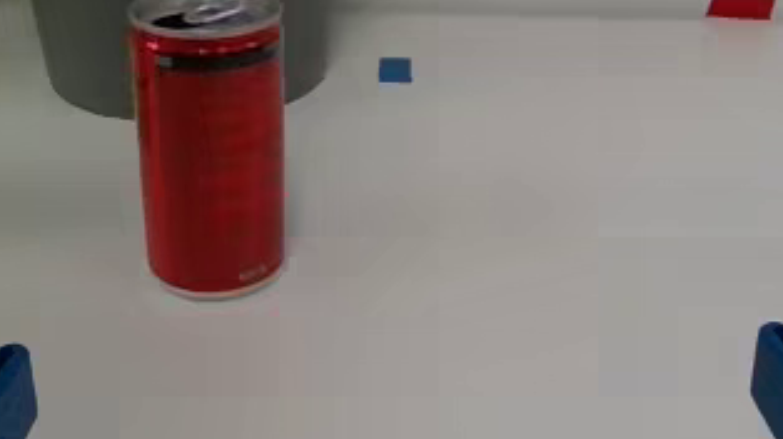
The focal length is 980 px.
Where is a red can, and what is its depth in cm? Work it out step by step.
Position in the image: (205, 81)
Endpoints: (141, 143), (283, 138)
Apparent size = sqrt((283 - 141)**2 + (143 - 138)**2) = 142 px
True size ~ 4.9 cm
Depth = focal length * true size / apparent size = 980 * 4.9 / 142 = 33.8 cm
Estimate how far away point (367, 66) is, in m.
0.579
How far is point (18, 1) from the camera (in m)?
0.662
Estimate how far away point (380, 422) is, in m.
0.302
